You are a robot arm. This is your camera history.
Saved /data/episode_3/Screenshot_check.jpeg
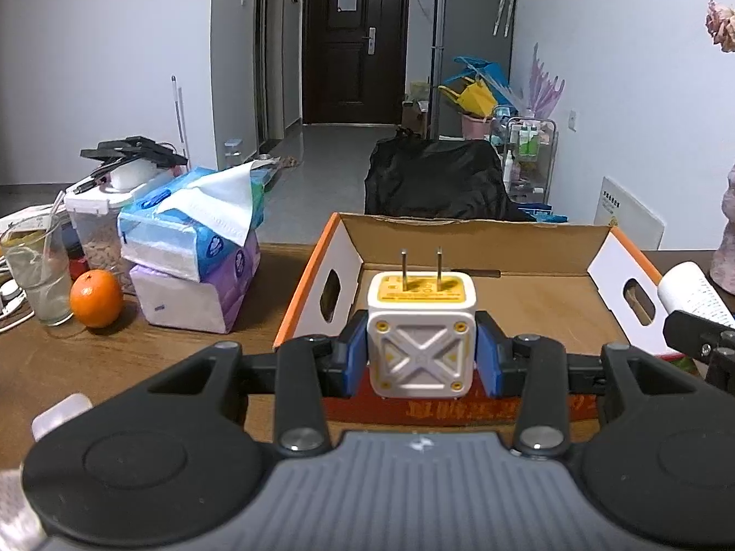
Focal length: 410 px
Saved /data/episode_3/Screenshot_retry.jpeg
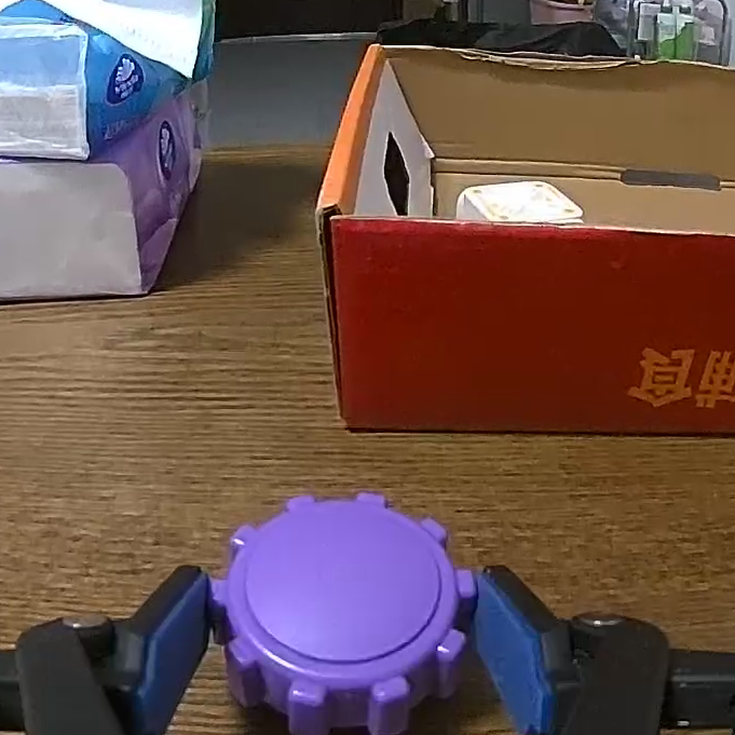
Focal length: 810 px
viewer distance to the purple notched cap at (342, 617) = 13.9 cm
